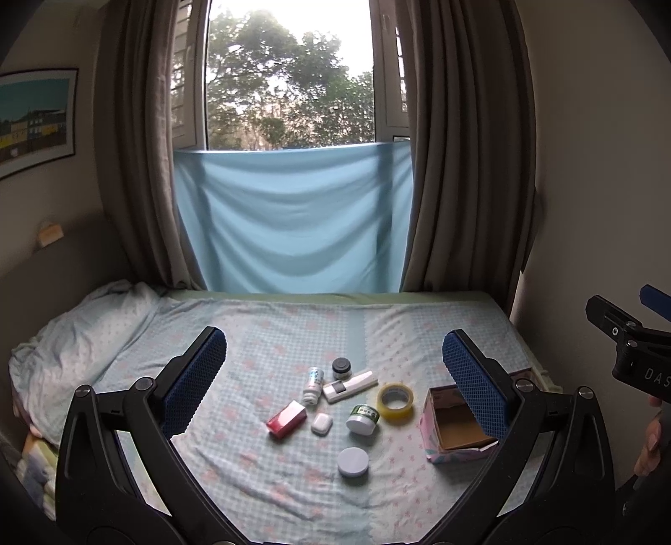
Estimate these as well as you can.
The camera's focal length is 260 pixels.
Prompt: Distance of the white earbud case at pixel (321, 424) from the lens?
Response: 54.4 cm

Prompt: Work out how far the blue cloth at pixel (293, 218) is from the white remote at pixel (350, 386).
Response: 82.1 cm

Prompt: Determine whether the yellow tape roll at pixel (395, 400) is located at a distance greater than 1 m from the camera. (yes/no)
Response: no

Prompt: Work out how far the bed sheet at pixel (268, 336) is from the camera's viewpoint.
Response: 86.9 cm

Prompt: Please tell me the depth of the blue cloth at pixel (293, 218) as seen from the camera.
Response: 121.8 cm

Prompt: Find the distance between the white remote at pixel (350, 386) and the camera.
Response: 65.4 cm

